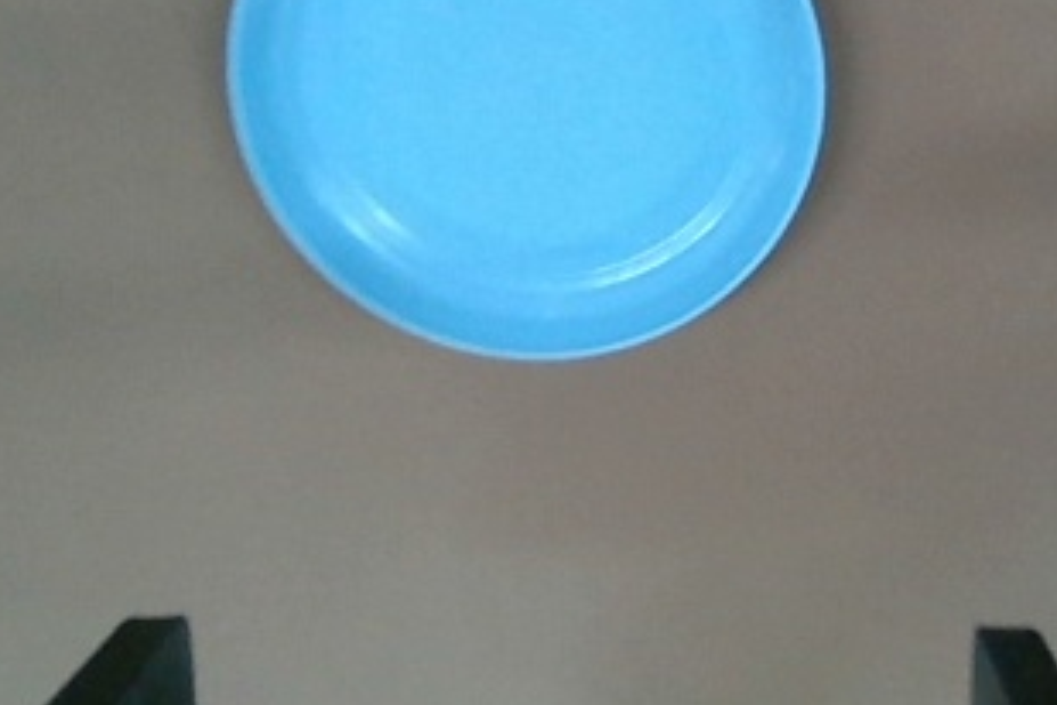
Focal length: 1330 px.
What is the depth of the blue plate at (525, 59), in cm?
44.9
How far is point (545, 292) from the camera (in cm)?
48.5
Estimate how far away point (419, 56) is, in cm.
45.5
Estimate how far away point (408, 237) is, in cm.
47.9
